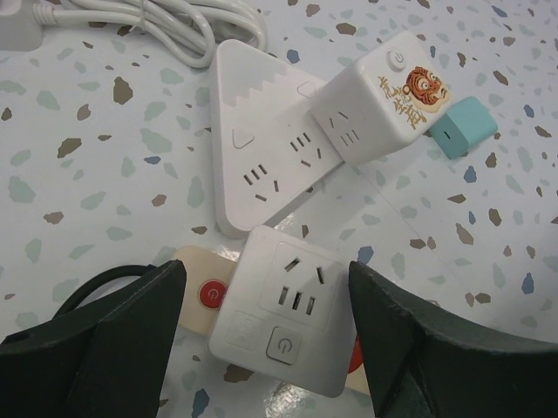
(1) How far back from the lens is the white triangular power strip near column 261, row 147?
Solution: 22.6 cm.
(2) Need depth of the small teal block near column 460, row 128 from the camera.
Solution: 28.4 cm.
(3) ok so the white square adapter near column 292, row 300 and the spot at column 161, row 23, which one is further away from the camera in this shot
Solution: The spot at column 161, row 23.
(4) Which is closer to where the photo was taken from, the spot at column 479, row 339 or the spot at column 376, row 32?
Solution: The spot at column 479, row 339.
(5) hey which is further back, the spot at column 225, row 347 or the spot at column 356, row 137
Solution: The spot at column 356, row 137.
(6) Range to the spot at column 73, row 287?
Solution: 20.8 cm.
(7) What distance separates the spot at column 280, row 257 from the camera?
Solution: 15.0 cm.
